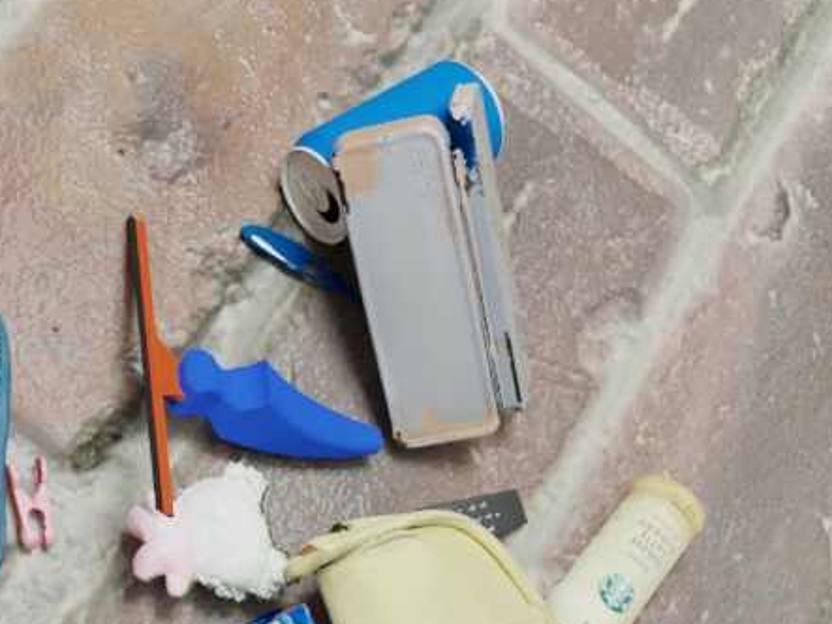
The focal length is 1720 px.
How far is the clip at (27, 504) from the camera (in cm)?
107.3
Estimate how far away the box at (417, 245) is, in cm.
113.6
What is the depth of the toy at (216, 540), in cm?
108.9
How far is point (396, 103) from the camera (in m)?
1.13
